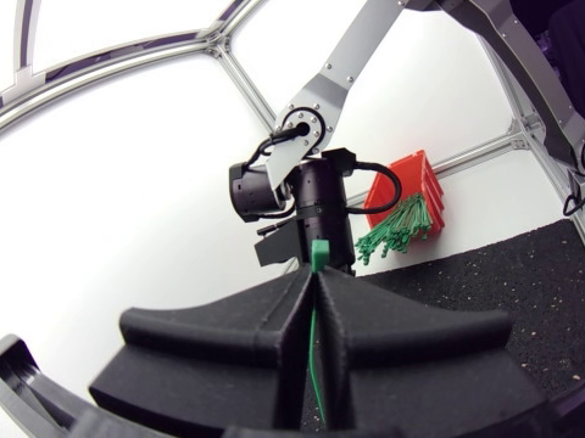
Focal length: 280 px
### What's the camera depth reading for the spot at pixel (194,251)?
~628 mm

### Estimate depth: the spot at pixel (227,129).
~789 mm

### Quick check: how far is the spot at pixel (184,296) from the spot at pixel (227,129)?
~495 mm

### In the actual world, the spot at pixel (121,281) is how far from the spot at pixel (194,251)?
~196 mm

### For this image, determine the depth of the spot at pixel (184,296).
~579 mm

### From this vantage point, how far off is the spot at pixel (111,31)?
~420 mm

